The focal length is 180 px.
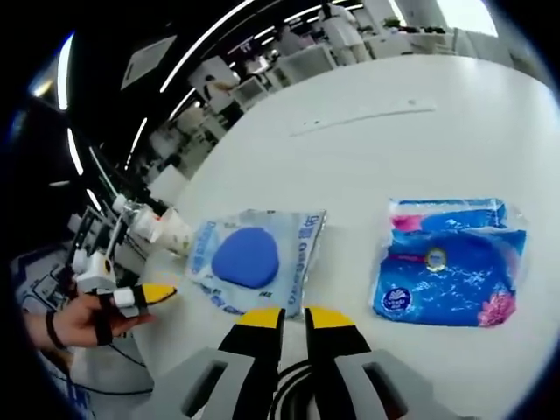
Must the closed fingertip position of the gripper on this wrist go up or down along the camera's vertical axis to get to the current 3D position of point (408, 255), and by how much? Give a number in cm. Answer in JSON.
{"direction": "up", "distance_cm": 2.7}

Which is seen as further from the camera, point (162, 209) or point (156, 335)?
point (162, 209)

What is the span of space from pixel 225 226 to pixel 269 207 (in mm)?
75

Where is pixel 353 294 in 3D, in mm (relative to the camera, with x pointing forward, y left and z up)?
(137, -53, -62)

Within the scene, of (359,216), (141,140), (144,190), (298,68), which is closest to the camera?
(359,216)

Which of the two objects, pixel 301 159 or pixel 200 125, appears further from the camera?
pixel 200 125

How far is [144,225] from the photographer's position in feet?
0.854

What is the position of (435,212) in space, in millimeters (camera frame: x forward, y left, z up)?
(131, -133, 6)

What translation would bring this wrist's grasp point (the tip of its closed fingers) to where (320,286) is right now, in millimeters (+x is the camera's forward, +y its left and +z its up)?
(29, -16, -5)

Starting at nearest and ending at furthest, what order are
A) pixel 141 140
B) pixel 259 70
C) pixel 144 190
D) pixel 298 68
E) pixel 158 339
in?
1. pixel 158 339
2. pixel 144 190
3. pixel 298 68
4. pixel 259 70
5. pixel 141 140

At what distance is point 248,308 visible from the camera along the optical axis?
17.1 centimetres

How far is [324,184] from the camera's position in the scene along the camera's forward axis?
23.0 cm

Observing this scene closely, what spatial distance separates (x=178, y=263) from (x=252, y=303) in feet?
0.760

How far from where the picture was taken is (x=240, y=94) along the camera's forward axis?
2.205m

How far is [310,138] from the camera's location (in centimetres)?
32.0

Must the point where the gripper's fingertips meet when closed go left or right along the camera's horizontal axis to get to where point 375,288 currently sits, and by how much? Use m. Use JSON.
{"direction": "right", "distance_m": 0.054}

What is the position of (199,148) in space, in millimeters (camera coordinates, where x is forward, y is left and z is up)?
(3970, 2239, 1752)

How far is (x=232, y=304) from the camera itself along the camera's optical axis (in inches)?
7.24

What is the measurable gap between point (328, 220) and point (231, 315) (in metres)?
0.155

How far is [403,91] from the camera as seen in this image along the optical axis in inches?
10.66

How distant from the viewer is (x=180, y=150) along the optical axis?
3.948 metres

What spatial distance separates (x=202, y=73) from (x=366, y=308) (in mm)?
4656

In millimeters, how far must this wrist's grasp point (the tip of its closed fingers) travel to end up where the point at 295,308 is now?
27

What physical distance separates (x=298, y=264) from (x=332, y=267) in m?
0.031

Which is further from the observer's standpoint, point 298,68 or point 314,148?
point 298,68

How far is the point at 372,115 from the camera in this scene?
27.0 centimetres

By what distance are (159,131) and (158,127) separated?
12.4 centimetres
